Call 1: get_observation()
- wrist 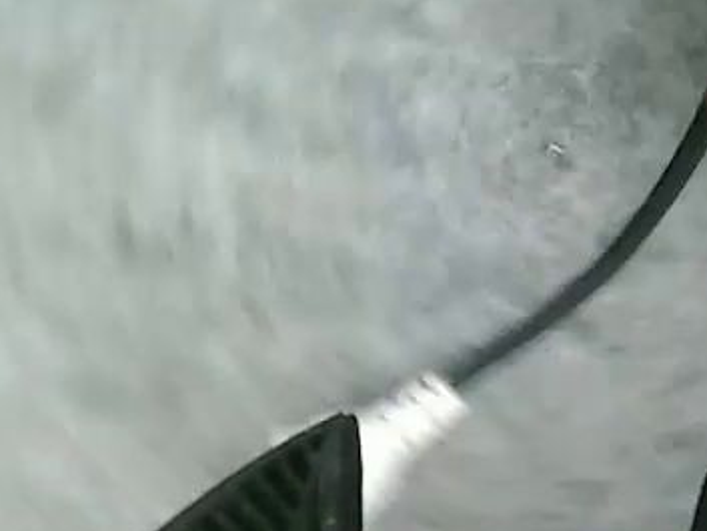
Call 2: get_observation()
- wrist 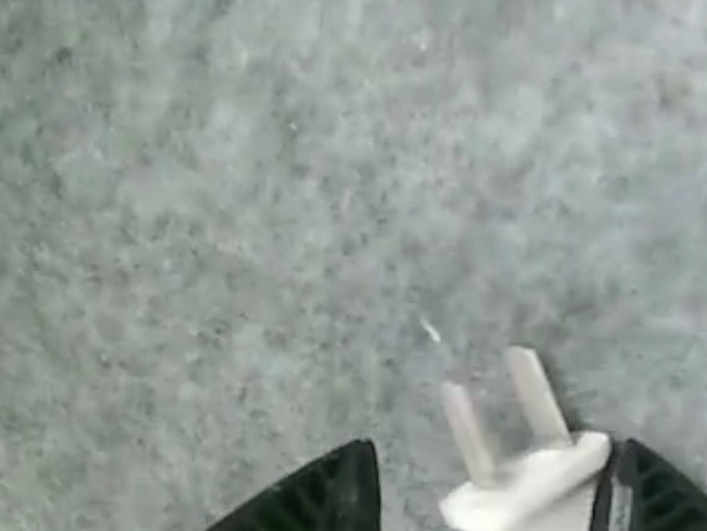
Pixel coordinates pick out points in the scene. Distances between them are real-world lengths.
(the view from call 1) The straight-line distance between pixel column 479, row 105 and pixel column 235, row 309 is 6.8 centimetres.
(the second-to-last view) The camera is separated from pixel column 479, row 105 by 17.9 centimetres.
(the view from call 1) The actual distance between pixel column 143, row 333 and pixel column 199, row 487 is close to 4.0 centimetres.
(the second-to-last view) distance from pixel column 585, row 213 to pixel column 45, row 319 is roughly 11.8 centimetres
